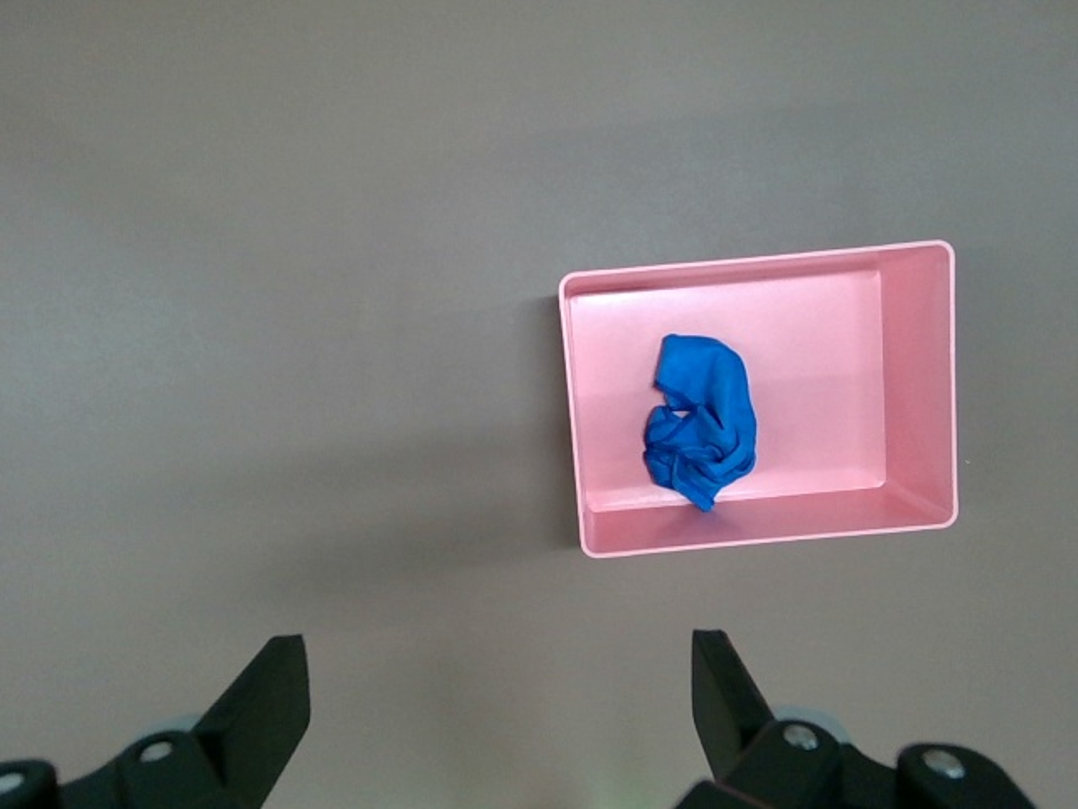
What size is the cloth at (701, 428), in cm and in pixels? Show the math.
Real size ≈ 15.8 cm
Opposite edges: (695, 502), (709, 337)
Apparent size = √((709 − 695)² + (502 − 337)²) = 166 px
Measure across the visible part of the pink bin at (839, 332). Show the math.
Real size ≈ 33.5 cm
Opposite edges: (571, 416), (954, 382)
Apparent size = √((954 − 571)² + (416 − 382)²) = 385 px
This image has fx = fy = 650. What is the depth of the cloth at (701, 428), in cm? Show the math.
Distance from the camera = focal length × real size ÷ apparent size = 650 × 15.8 ÷ 166 = 61.9 cm
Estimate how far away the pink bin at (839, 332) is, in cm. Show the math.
Distance from the camera = focal length × real size ÷ apparent size = 650 × 33.5 ÷ 385 = 56.6 cm
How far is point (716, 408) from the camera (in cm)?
61.6
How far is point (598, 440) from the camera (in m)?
0.647
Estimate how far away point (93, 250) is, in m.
0.629
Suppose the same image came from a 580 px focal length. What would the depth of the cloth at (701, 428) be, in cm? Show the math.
Distance from the camera = focal length × real size ÷ apparent size = 580 × 15.8 ÷ 166 = 55.2 cm
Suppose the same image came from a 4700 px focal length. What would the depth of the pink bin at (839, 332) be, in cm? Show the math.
Distance from the camera = focal length × real size ÷ apparent size = 4700 × 33.5 ÷ 385 = 409.0 cm
